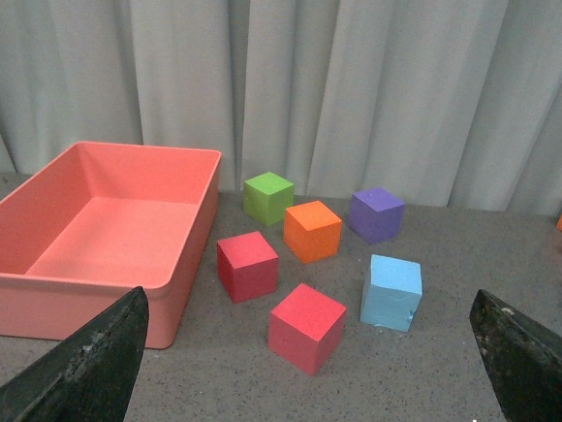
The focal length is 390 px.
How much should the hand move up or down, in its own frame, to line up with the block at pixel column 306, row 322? Go 21.0 centimetres down.
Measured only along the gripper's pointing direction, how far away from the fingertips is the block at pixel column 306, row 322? Estimated 21.6 centimetres.
